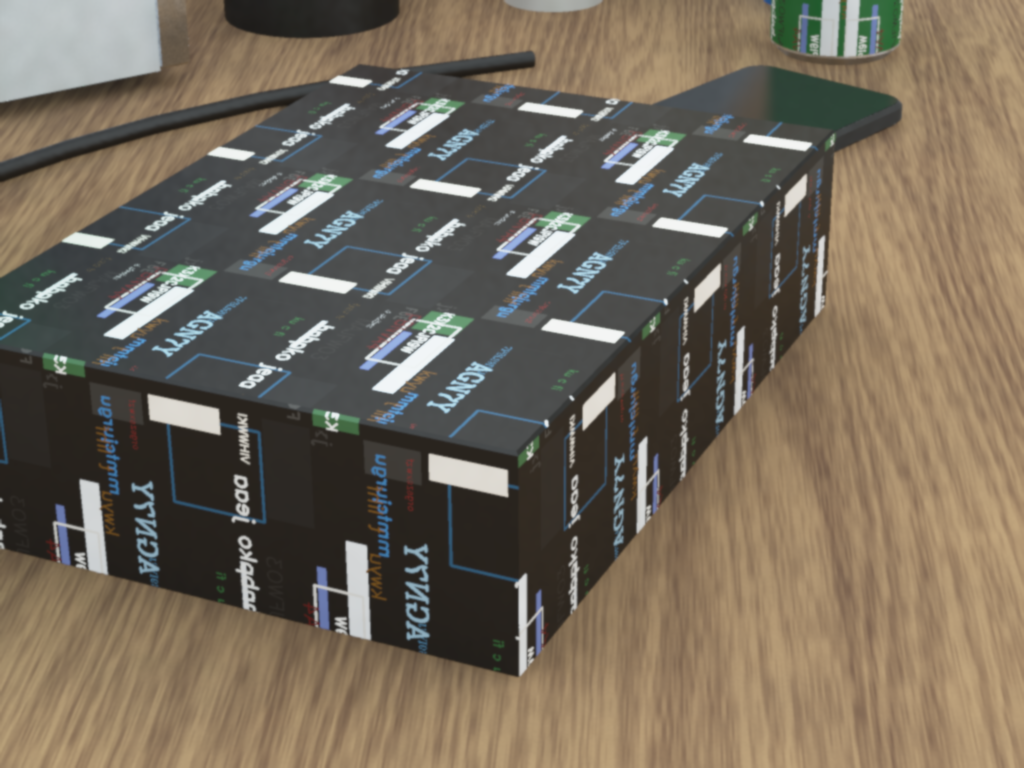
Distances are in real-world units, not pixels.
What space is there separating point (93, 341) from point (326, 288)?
0.200 feet

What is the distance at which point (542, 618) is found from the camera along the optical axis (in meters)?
0.508

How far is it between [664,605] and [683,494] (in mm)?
55

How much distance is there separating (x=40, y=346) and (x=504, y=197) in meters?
0.145

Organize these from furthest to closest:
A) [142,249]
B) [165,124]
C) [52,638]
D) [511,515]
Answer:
[165,124] > [142,249] > [52,638] > [511,515]

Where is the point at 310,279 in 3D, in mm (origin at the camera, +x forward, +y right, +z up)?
(562, -51, 26)

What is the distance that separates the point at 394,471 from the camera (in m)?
0.493

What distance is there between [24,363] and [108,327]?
2.2 cm

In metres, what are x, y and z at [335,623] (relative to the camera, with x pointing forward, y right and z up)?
(0.518, -0.041, -0.055)

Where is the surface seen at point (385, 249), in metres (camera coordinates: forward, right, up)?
(0.579, -0.033, 0.035)

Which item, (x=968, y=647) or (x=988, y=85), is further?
(x=988, y=85)

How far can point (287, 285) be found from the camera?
1.833 feet

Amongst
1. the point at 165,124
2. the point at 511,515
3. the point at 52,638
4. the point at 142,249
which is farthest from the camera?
the point at 165,124

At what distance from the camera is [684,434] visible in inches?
22.84

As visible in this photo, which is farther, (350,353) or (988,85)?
(988,85)

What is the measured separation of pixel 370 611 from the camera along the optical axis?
51.2 cm

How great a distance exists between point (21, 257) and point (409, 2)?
31.1cm

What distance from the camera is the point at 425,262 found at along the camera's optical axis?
22.50 inches

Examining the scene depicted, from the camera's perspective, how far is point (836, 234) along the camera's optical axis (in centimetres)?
73.9

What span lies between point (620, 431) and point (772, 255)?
112 millimetres

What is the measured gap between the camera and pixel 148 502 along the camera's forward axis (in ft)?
1.732

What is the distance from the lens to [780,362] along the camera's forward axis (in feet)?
2.134
